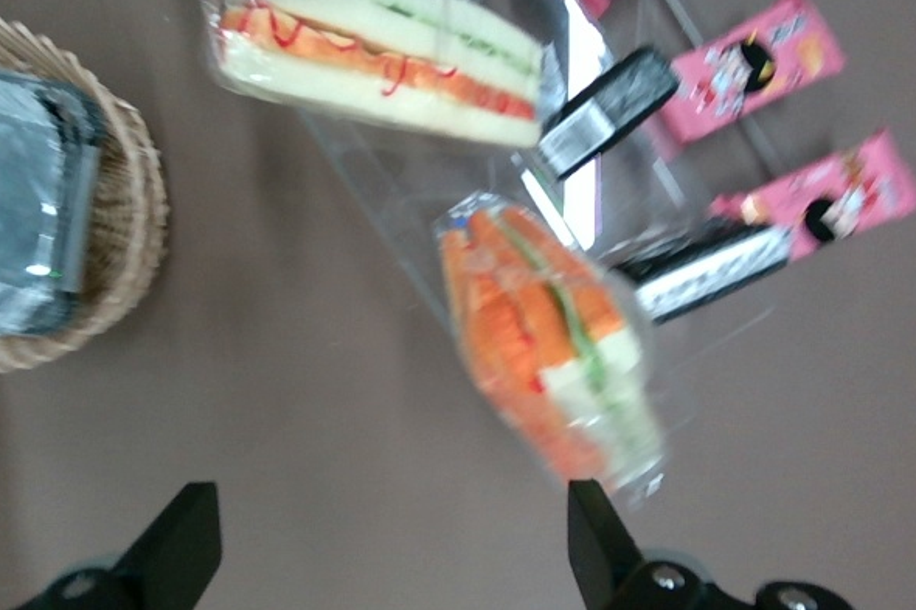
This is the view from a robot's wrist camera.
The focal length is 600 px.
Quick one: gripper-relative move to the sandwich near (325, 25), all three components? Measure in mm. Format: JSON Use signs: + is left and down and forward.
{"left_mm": 27, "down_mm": -130, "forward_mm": 55}
